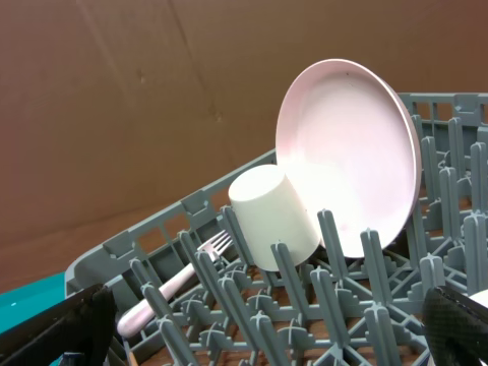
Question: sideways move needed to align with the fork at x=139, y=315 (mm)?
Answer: For the fingers to line up with the fork at x=139, y=315, the hand should shift 135 mm left.

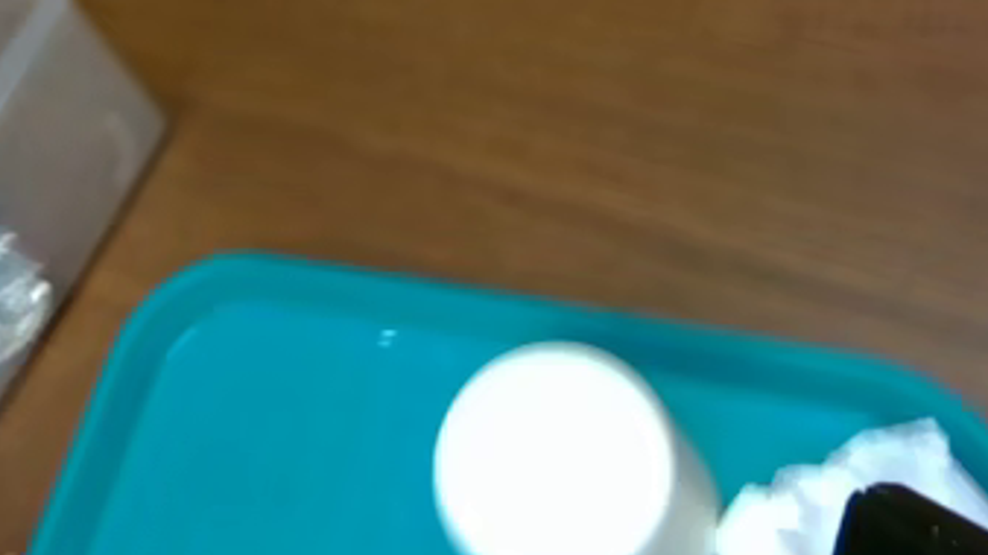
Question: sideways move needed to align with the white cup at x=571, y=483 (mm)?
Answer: For the fingers to line up with the white cup at x=571, y=483, the hand should shift 40 mm right.

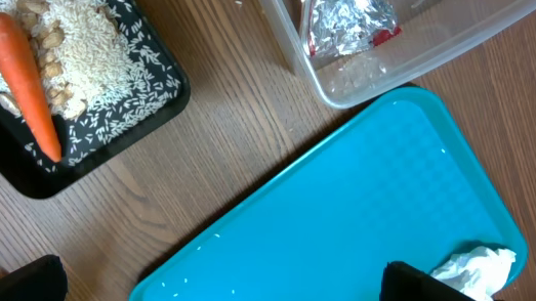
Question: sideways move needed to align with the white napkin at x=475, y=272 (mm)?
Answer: For the fingers to line up with the white napkin at x=475, y=272, the hand should shift 288 mm right.

